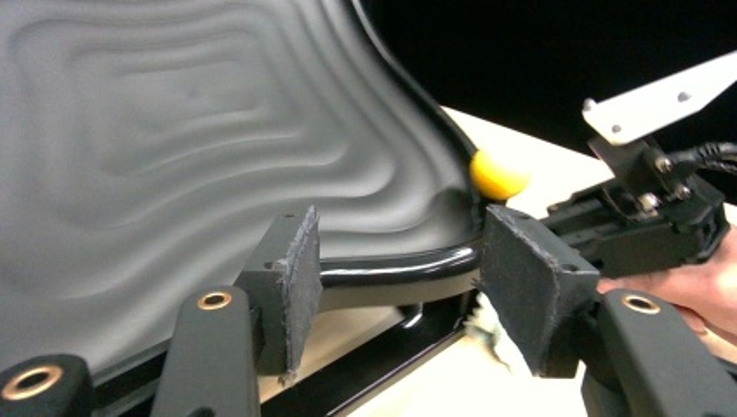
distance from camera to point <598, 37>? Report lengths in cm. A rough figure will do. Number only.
53

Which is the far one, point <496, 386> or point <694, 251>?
point <496, 386>

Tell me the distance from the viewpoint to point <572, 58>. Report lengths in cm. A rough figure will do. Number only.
57

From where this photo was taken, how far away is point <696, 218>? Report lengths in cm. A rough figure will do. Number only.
19

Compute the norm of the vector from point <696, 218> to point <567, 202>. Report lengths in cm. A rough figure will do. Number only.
8

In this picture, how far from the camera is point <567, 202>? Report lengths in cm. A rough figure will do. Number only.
26

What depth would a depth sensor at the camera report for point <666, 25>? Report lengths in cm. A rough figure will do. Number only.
48

